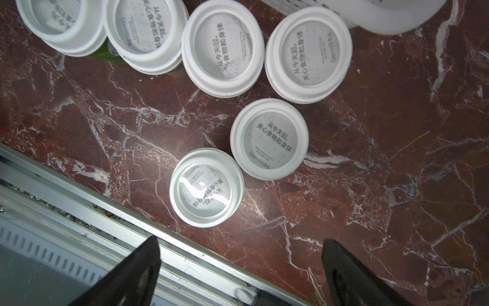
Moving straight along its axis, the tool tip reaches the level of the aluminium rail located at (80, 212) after 12.0 centimeters.
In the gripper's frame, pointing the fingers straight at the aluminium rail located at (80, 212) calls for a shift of 23.3 centimeters to the left and 9.8 centimeters down.
